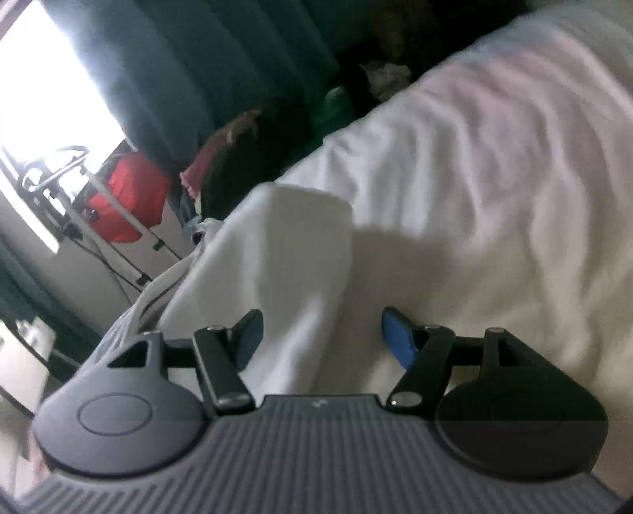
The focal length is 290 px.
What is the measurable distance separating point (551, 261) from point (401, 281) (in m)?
0.087

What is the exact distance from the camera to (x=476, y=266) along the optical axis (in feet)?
0.469

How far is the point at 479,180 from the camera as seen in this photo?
7.16 inches

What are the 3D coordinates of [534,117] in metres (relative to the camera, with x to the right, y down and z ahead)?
(0.184, -0.115, 0.187)

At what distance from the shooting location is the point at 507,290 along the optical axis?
0.124 m

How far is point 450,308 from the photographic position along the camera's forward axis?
0.137m

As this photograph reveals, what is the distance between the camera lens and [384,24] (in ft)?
3.357

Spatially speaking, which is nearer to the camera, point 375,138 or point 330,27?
point 375,138

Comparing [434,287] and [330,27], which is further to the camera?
[330,27]

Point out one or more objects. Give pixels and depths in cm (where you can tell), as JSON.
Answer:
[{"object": "white garment", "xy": [285, 245]}, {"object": "pale pink bedsheet", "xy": [474, 178], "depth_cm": 18.5}]

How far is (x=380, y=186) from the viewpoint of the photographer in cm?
23.5

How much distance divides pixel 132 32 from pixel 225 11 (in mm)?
440

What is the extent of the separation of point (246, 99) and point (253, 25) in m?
0.376

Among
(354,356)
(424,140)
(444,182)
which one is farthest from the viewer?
(424,140)

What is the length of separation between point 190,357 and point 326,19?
5.039ft

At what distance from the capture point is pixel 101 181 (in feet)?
2.784

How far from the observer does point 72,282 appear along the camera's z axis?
125.8cm

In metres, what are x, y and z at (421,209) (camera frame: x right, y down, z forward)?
(0.068, -0.028, 0.194)
